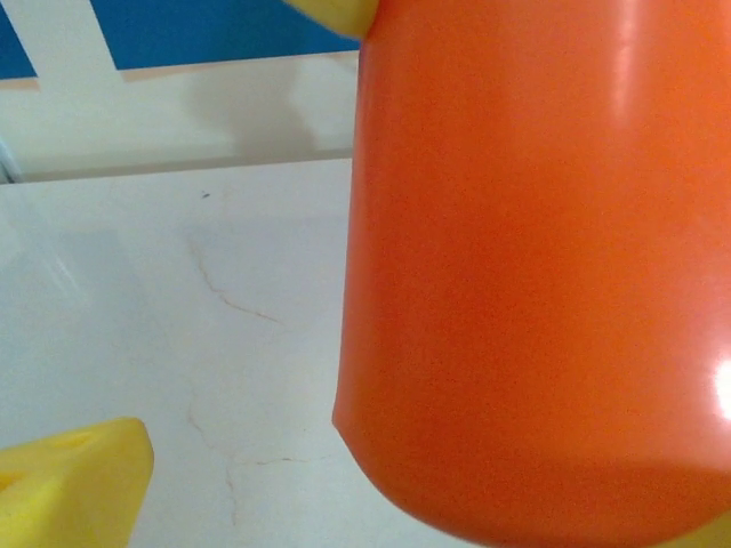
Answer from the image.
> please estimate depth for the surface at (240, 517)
That's 9.8 inches.
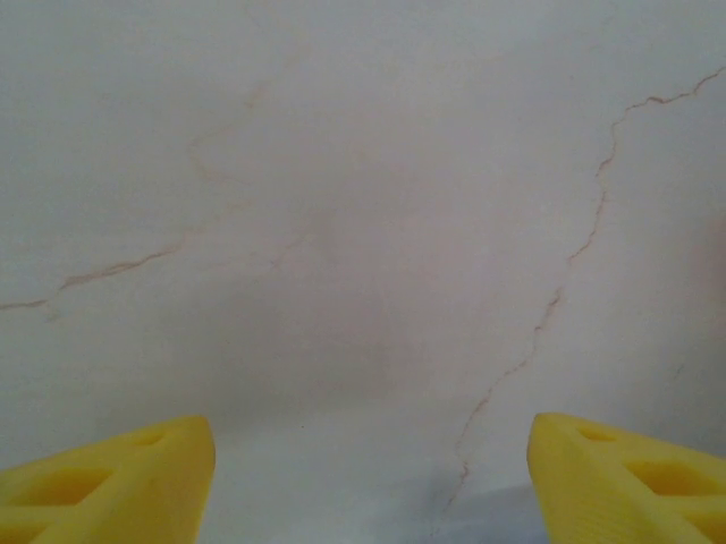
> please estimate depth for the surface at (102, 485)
That's 2.7 inches.
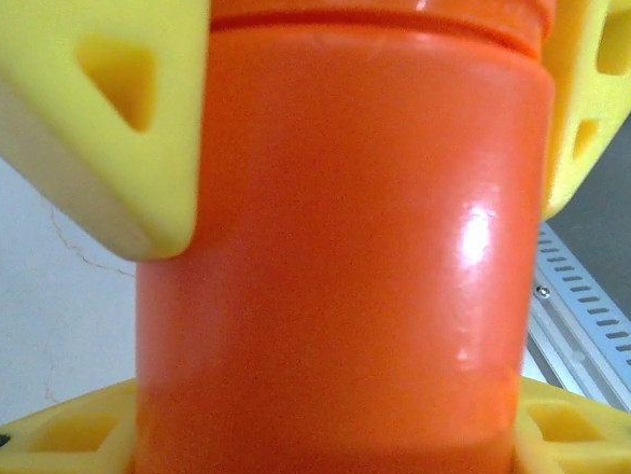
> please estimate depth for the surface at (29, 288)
That's 13.1 inches.
